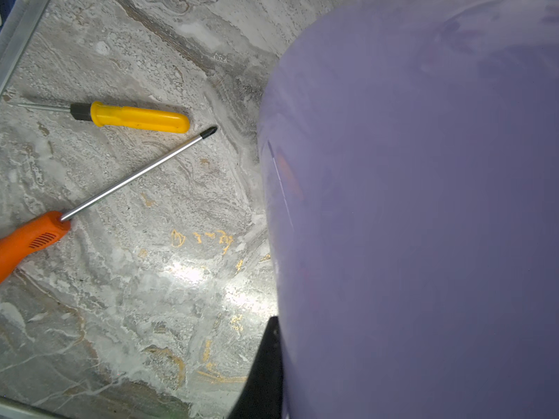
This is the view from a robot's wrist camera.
(1) quick check: point (255, 404) or point (188, 185) closer to cam? Reply in plain English.
Solution: Point (255, 404) is closer to the camera.
(2) Tell me the distance between the camera and point (173, 279). Round it. Reply in plain English.
Solution: Its depth is about 23 cm.
(3) Distance between point (255, 404) and point (115, 277) please
Round it. Reply in plain English.
Solution: They're about 21 cm apart.
(4) Camera distance of point (90, 287)? Round it. Reply in plain English.
Solution: Point (90, 287) sits about 22 cm away.
(5) In this picture, how far from the camera is point (244, 134)? Round it. Reply in plain English.
Solution: Maybe 21 cm.
(6) i need the depth for point (58, 279)
Round it. Reply in plain English.
Solution: Roughly 22 cm.
